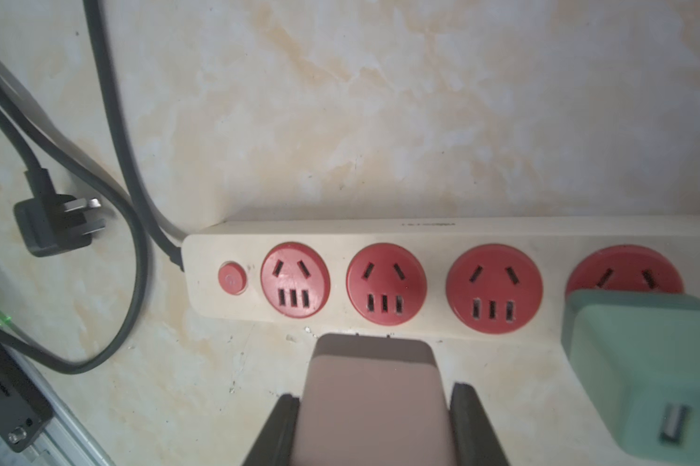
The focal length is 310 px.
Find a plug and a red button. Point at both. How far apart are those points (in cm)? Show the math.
Plug: pixel (56, 230), depth ≈ 20.3 cm
Red button: pixel (232, 275), depth ≈ 16.9 cm
Gap in the image plane ≈ 12.7 cm
Depth gap = 20.3 - 16.9 = 3.4 cm
Straight-line distance = √(gap in the image plane² + depth gap²) = √(12.7² + 3.4²) = 13.1 cm
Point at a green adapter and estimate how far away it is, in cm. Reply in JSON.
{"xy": [694, 394], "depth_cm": 8.1}
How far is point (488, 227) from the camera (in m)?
0.14
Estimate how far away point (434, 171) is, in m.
0.16
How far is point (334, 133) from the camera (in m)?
0.17
